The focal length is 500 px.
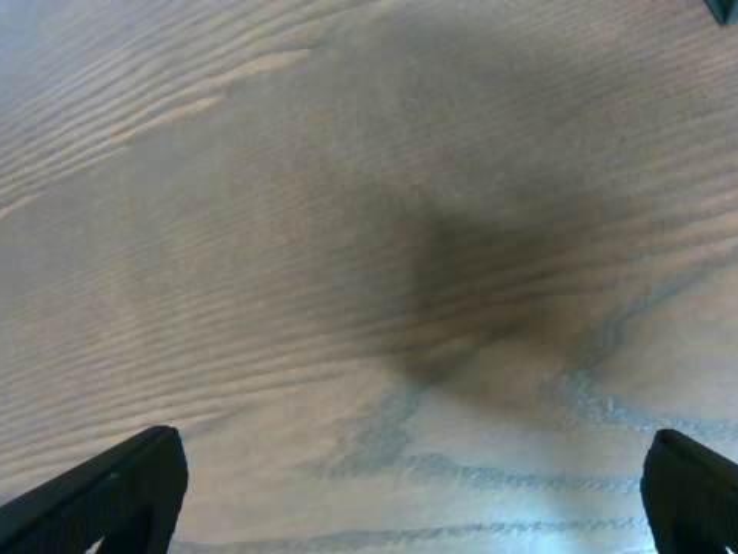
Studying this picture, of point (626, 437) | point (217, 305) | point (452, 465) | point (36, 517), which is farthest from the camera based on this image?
point (217, 305)

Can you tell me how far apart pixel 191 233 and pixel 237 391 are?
9.6 cm

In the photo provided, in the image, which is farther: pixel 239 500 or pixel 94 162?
pixel 94 162

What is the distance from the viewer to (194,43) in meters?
0.323

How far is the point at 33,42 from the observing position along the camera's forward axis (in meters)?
0.388

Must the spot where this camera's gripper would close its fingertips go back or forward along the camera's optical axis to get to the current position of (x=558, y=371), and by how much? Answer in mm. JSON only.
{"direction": "forward", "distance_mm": 110}

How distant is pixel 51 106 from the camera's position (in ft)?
1.200

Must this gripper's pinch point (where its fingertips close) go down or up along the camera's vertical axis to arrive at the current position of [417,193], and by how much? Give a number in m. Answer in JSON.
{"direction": "up", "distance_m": 0.075}

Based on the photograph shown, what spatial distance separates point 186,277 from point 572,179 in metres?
0.212

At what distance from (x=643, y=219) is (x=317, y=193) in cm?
15.8

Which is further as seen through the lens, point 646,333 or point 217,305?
point 217,305

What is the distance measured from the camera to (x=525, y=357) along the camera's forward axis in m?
0.211

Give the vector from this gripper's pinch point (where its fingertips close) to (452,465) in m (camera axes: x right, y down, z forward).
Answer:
(0.030, 0.048, 0.121)

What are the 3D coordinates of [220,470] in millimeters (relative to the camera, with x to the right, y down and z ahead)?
(-75, 99, 261)

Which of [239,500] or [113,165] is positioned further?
[113,165]

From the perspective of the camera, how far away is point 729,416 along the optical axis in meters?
0.178

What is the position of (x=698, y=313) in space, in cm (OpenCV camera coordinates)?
(13.1, 1.4, 18.8)

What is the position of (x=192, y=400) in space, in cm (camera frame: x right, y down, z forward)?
(-9.4, 6.6, 27.5)

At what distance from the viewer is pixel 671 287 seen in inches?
7.61

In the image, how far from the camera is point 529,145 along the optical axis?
0.740ft

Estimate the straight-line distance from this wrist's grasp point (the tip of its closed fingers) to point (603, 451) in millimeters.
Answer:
137

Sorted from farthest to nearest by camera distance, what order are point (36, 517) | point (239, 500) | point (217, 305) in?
point (217, 305), point (239, 500), point (36, 517)

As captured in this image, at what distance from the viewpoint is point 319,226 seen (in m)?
0.262

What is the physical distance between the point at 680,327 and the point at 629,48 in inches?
4.96

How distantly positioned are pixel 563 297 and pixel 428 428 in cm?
8.3

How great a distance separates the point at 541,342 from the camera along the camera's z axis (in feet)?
0.687

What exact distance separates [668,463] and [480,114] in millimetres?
191
